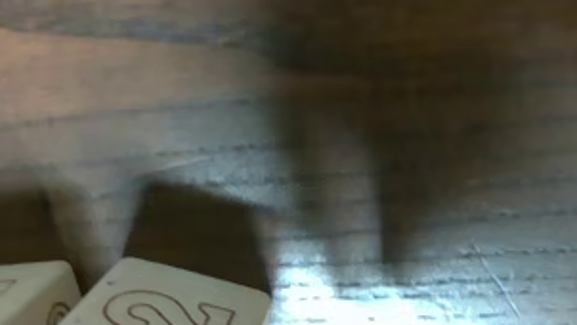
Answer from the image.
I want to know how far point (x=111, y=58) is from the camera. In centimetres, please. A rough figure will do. 11 centimetres
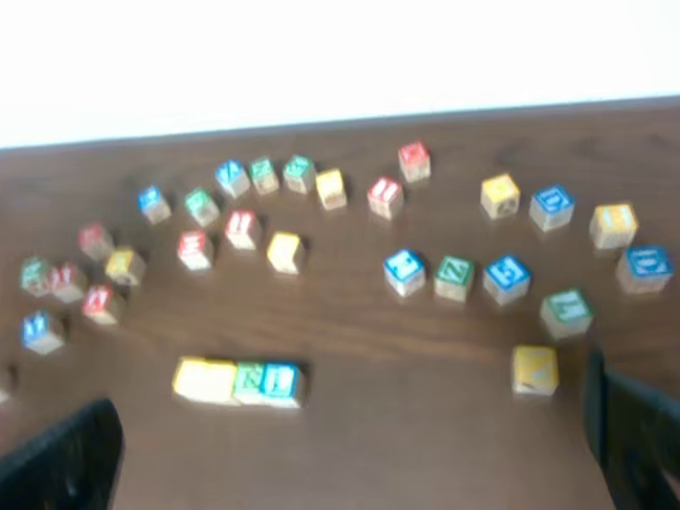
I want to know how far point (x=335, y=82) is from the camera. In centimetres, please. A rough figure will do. 61 centimetres
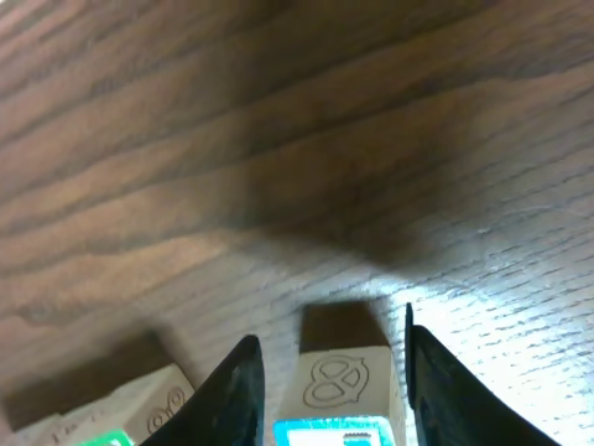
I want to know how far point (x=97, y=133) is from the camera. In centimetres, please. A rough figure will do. 13 centimetres
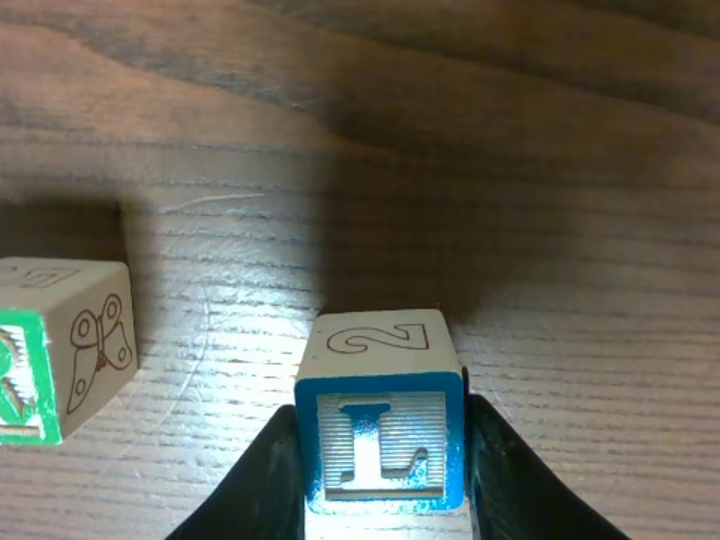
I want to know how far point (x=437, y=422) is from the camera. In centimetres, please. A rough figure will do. 9 centimetres
